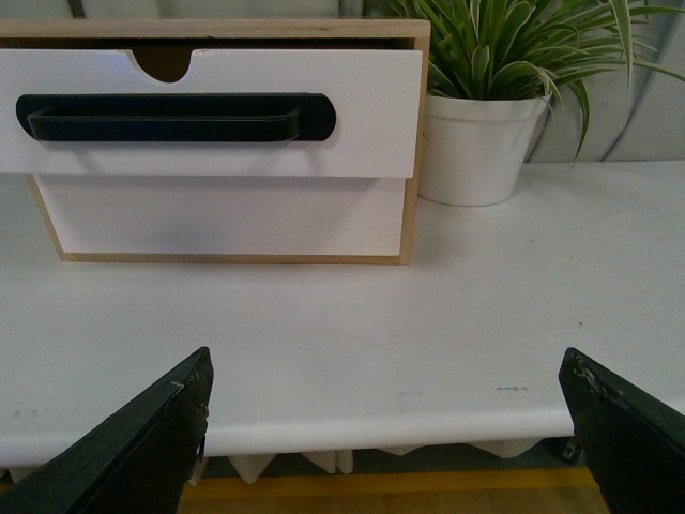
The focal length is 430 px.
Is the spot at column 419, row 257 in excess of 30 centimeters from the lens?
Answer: Yes.
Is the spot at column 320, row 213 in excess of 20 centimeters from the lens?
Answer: Yes.
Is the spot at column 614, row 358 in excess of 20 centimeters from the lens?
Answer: Yes.
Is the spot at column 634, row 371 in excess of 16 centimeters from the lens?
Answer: Yes.
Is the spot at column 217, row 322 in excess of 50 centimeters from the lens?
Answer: No.
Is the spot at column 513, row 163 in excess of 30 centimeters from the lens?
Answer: Yes.
